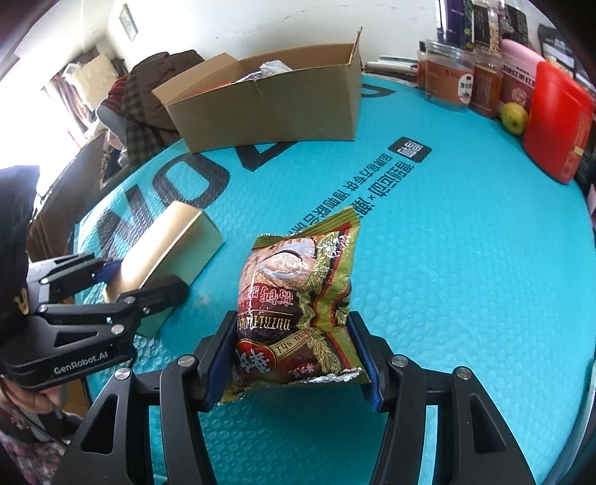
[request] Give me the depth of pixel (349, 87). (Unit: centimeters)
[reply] 17.0 centimeters.
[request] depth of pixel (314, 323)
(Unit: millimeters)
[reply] 95 millimeters.
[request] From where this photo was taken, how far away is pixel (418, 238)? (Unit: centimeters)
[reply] 14.3 centimeters.
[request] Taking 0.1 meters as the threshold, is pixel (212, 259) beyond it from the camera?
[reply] Yes.
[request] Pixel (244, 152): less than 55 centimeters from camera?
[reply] Yes.
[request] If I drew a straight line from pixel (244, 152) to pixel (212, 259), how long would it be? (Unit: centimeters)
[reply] 14.8 centimeters.
